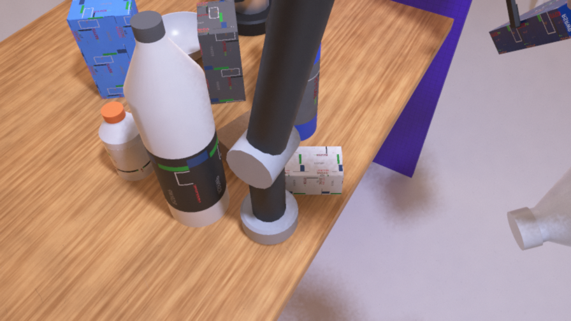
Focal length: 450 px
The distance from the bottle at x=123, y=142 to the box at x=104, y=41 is 19.7cm.
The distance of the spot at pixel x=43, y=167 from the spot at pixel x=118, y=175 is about 12.3cm.
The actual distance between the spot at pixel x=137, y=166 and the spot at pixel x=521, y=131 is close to 143.9cm.
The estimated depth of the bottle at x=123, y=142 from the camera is 63.2cm.
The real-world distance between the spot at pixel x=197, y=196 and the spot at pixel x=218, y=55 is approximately 25.1cm.
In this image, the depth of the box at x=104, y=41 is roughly 72.0cm.
